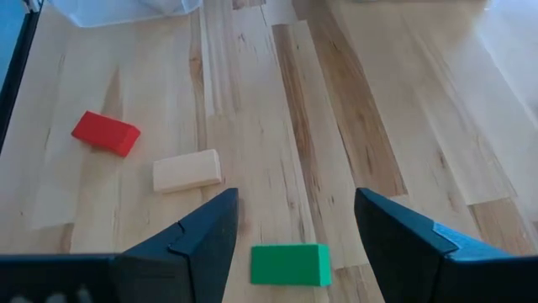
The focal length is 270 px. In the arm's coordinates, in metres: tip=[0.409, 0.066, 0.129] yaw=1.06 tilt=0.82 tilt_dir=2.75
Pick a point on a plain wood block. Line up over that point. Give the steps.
Plain wood block: at (189, 171)
Where the gripper would land: (305, 241)
Gap right in the picture ≈ -0.104 m
Gap up in the picture ≈ 0.063 m
Picture right, in the arm's axes = (cos(yaw), sin(yaw)) = (cos(1.06), sin(1.06)) = (0.489, 0.872)
Picture up, in the arm's axes = (-sin(yaw), cos(yaw)) = (-0.872, 0.489)
Move = gap right · picture right + gap up · picture up = -0.104 · (0.489, 0.872) + 0.063 · (-0.872, 0.489) = (-0.106, -0.060) m
Goal = tip + move = (0.409, 0.066) + (-0.106, -0.060) = (0.303, 0.006) m
Distance to move = √((-0.106)² + (-0.060)²) = 0.122 m
Already lined up (within 0.02 m)? 0.122 ≥ 0.02, so no
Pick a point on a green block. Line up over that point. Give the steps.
Green block: at (288, 264)
Where the gripper would land: (305, 241)
Gap right in the picture ≈ -0.014 m
Gap up in the picture ≈ -0.017 m
Picture right, in the arm's axes = (cos(yaw), sin(yaw)) = (cos(1.06), sin(1.06)) = (0.489, 0.872)
Picture up, in the arm's axes = (-sin(yaw), cos(yaw)) = (-0.872, 0.489)
Move = gap right · picture right + gap up · picture up = -0.014 · (0.489, 0.872) + (-0.017) · (-0.872, 0.489) = (0.008, -0.021) m
Goal = tip + move = (0.409, 0.066) + (0.008, -0.021) = (0.417, 0.045) m
Distance to move = √(0.008² + (-0.021)²) = 0.022 m
Already lined up (within 0.02 m)? 0.022 ≥ 0.02, so no
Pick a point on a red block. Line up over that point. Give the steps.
Red block: at (103, 131)
Where the gripper would land: (305, 241)
Gap right in the picture ≈ -0.200 m
Gap up in the picture ≈ 0.107 m
Picture right, in the arm's axes = (cos(yaw), sin(yaw)) = (cos(1.06), sin(1.06)) = (0.489, 0.872)
Picture up, in the arm's axes = (-sin(yaw), cos(yaw)) = (-0.872, 0.489)
Move = gap right · picture right + gap up · picture up = -0.200 · (0.489, 0.872) + 0.107 · (-0.872, 0.489) = (-0.191, -0.122) m
Goal = tip + move = (0.409, 0.066) + (-0.191, -0.122) = (0.218, -0.056) m
Distance to move = √((-0.191)² + (-0.122)²) = 0.227 m
Already lined up (within 0.02 m)? 0.227 ≥ 0.02, so no
